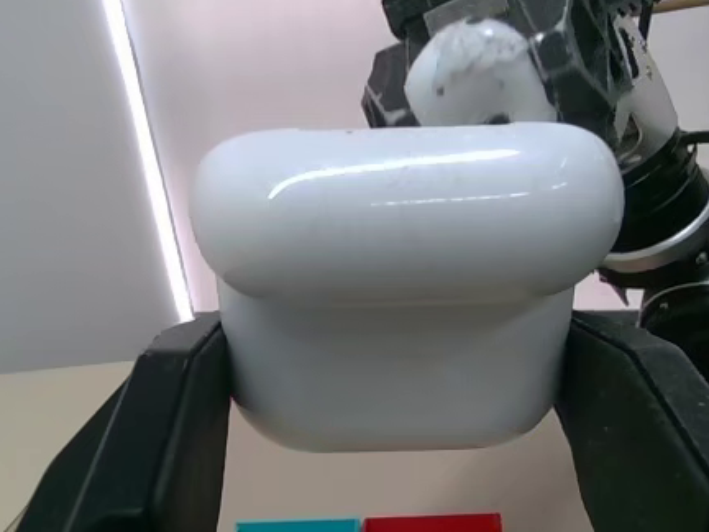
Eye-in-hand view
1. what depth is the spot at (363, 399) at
Roughly 0.093 m.
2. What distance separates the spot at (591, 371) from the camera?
Roughly 0.087 m.
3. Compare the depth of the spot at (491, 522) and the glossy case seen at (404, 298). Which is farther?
The spot at (491, 522).
